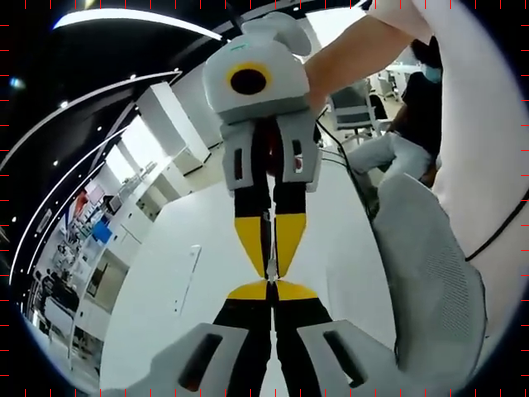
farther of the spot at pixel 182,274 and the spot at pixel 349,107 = spot at pixel 349,107
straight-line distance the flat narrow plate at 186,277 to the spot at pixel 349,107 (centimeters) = 196.7
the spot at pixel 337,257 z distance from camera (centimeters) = 38.0
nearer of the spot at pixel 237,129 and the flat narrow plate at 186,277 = spot at pixel 237,129
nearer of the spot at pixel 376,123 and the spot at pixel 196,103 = spot at pixel 376,123
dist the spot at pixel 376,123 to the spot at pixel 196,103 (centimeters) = 479.2
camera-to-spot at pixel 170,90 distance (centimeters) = 352.1
